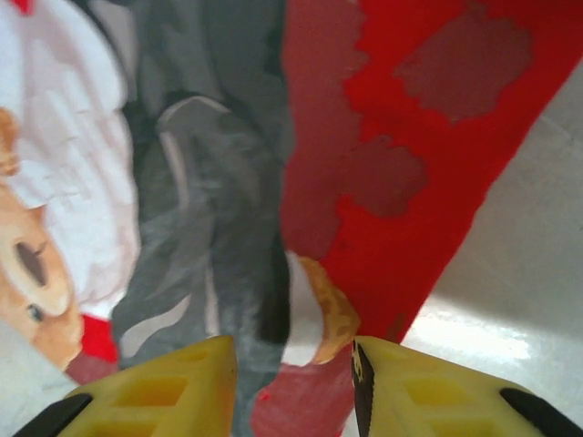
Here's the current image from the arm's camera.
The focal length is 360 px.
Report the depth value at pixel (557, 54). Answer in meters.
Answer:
0.075 m
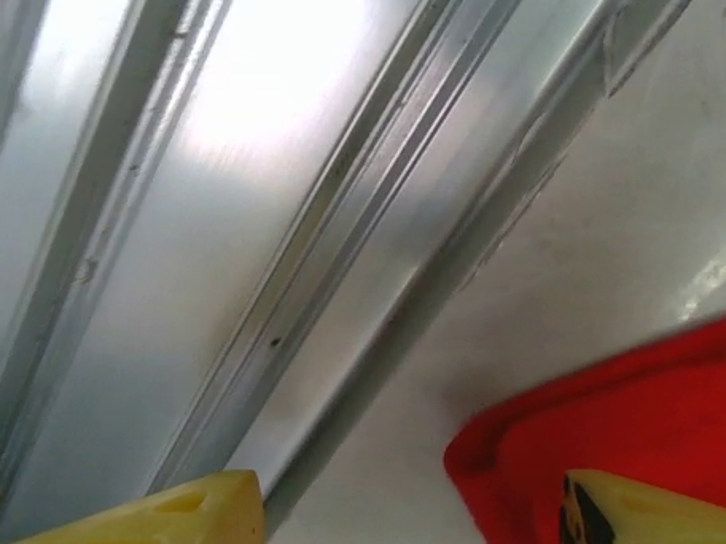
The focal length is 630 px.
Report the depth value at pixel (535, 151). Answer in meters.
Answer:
0.079 m
